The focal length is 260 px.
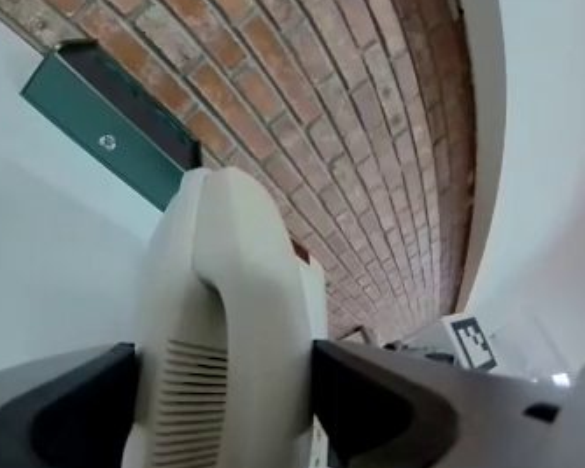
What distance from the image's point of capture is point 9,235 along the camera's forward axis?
0.127 m

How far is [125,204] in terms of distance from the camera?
276 mm

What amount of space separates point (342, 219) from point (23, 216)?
2.457 feet

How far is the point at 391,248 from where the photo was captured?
1.041m

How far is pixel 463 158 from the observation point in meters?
0.824

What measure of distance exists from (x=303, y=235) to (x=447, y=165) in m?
0.518

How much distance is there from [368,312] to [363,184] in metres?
0.988

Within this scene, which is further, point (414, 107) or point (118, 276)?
point (414, 107)

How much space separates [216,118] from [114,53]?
0.685 ft

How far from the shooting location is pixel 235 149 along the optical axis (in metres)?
0.505

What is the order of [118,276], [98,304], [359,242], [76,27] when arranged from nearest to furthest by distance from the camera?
[98,304] < [118,276] < [76,27] < [359,242]

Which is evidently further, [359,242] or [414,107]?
[359,242]

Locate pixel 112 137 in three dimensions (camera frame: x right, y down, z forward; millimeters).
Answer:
(-206, -114, 249)

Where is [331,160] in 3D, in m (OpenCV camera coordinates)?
(0.096, -0.172, 0.623)

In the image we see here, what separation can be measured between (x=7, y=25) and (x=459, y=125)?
1.051 metres

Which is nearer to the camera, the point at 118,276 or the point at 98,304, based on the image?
the point at 98,304

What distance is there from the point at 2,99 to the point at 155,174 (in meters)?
0.205

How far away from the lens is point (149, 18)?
284mm

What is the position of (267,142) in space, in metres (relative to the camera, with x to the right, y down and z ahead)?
(-0.048, -0.187, 0.524)

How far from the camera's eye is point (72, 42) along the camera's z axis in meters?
0.193

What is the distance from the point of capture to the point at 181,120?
41.8cm

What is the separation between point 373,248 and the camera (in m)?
0.987

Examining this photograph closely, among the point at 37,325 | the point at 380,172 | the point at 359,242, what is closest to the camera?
the point at 37,325
